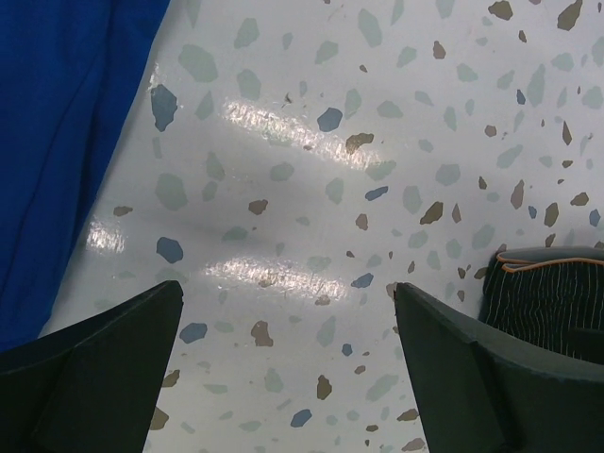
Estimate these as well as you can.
With the wrist camera held in place, toward which side should the pinstriped underwear at pixel x=544, y=293 be moved to centre it horizontally in the image? -> left
The pinstriped underwear at pixel x=544, y=293 won't move. To reach it, does the cloth at pixel x=74, y=54 go up or down in the image? -> down
Which way, closer to the camera or farther from it, must the cloth at pixel x=74, y=54 be carried to arrive at the pinstriped underwear at pixel x=544, y=293? -> farther
